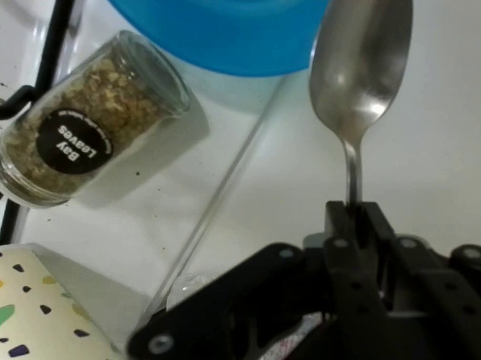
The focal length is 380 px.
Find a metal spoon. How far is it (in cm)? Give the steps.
Position in the image: (361, 66)
Edges: (308, 84), (392, 101)
Size in pixels = √((392 − 308)² + (101 − 84)²) = 86 px
Actual size ≈ 3.7 cm
Depth = focal length × actual size ÷ size in pixels = 380 × 3.7 ÷ 86 = 16.3 cm
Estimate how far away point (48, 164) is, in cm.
16.7
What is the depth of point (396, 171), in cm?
26.7
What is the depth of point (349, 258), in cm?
11.7
